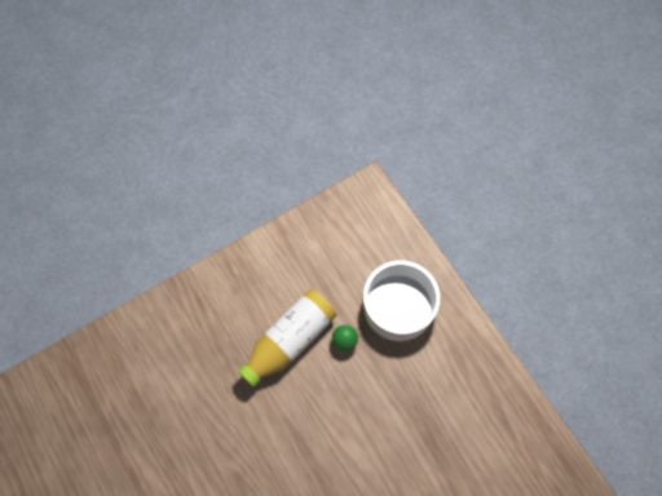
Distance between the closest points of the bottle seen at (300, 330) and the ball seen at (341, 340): 0.4 in
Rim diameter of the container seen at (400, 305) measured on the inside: 3.8 in
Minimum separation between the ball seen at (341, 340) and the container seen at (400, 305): 0.9 in
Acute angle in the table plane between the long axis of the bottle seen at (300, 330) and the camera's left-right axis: 46 degrees
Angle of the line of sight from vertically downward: 21 degrees
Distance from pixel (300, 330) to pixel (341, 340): 2.3 in
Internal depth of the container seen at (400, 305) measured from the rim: 1.8 in
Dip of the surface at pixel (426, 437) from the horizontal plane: 0 degrees
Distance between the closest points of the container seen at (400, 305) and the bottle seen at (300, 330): 1.6 in
